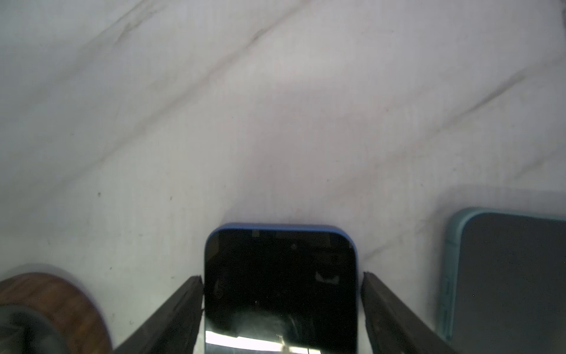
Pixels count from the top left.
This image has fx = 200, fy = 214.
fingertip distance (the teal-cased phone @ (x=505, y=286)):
10 cm
